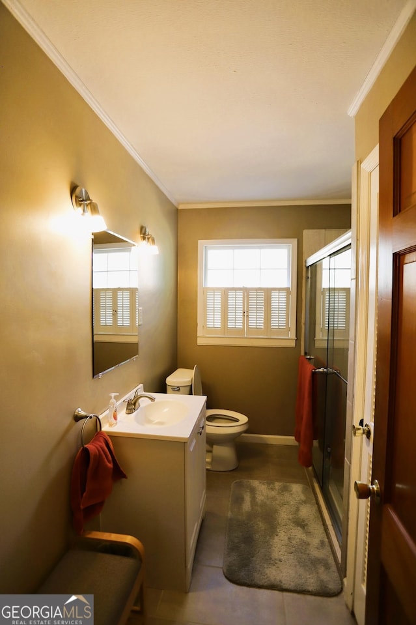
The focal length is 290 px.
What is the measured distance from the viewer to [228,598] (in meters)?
1.49

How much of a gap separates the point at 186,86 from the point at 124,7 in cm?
42

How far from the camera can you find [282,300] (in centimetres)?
299

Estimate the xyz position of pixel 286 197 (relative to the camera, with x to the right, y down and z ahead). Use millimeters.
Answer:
(763, -1125, 2848)

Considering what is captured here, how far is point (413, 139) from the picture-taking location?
0.71 meters

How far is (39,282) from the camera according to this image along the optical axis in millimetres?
1133

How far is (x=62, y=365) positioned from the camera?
1275 millimetres

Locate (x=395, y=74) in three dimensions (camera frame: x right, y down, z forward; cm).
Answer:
(71, -90, 111)

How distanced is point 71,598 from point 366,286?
171 cm

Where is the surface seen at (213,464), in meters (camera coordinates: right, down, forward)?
(0.05, 1.36, 2.62)

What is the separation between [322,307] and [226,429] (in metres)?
1.32

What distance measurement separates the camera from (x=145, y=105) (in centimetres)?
150

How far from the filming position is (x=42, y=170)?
114 cm

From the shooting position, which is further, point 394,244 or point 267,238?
point 267,238

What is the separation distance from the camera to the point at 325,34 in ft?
3.59

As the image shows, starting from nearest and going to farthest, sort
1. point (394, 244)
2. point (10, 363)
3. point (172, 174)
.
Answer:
1. point (394, 244)
2. point (10, 363)
3. point (172, 174)

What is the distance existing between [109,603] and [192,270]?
101 inches

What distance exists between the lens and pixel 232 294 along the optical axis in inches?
120

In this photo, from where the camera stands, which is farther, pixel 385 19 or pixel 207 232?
pixel 207 232

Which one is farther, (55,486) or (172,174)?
(172,174)

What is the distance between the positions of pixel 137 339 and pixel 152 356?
382 millimetres

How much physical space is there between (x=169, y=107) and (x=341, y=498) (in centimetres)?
251

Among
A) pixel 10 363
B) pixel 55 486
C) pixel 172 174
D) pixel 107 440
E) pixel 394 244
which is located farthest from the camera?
pixel 172 174
